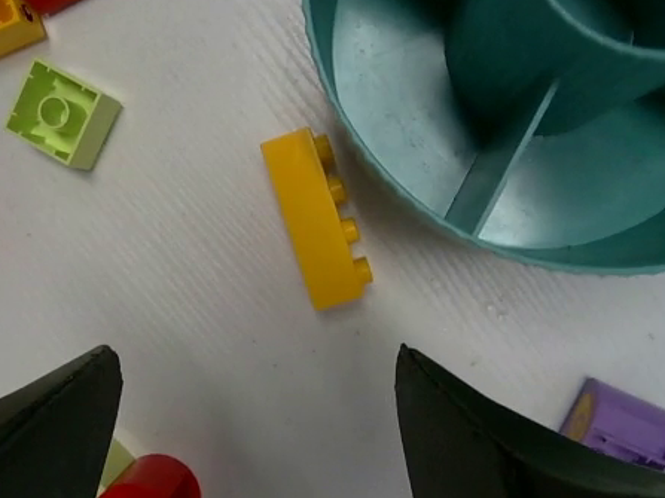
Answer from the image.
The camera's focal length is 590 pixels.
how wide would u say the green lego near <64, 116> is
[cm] Around 3.6 cm.
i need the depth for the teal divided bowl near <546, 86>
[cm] Around 13.6 cm.
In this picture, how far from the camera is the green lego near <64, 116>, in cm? Around 22.9 cm.
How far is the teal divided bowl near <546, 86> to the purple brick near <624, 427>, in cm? Around 13.9 cm.
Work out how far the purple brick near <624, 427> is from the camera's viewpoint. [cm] Around 21.2 cm.
